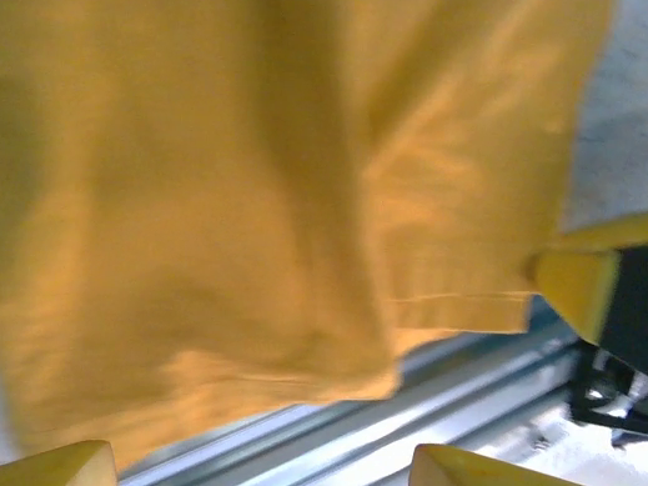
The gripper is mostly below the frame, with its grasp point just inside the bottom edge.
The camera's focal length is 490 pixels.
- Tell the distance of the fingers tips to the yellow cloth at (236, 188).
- about 84 mm
